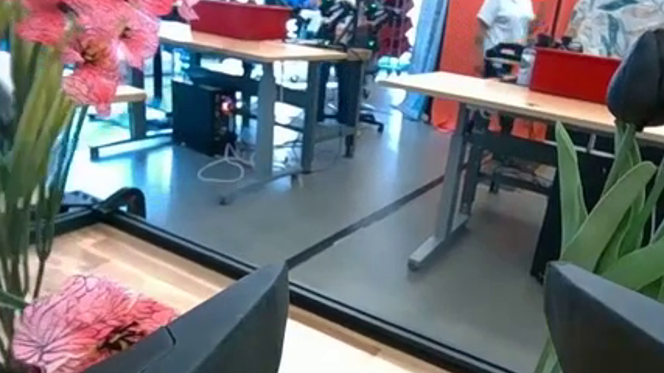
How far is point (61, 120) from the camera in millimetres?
216

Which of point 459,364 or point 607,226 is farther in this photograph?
point 459,364

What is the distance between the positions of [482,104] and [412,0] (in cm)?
216.4

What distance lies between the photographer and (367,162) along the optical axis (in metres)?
3.838

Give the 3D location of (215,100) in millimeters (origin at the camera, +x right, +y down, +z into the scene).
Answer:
(-768, -575, 3493)

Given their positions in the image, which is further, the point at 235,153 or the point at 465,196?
the point at 235,153

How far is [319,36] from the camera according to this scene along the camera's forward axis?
12.301ft

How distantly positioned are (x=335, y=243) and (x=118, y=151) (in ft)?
6.016

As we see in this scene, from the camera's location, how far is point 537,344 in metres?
1.894

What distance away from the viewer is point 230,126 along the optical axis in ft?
11.818

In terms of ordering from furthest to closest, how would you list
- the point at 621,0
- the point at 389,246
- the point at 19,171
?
the point at 621,0
the point at 389,246
the point at 19,171

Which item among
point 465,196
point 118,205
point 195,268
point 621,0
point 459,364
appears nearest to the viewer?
point 459,364

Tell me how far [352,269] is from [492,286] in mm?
657

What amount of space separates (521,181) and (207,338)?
117.77 inches

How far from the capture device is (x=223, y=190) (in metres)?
3.057

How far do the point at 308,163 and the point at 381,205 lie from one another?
0.651m

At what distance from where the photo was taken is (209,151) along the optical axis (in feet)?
11.849

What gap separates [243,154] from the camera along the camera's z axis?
3.642m

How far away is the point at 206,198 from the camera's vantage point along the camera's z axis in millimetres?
2951

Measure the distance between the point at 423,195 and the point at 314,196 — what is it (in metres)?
0.730

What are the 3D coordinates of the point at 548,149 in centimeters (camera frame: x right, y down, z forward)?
(112.1, -19.0, 252.5)

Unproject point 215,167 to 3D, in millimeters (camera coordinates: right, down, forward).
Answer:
(-755, -125, 3419)
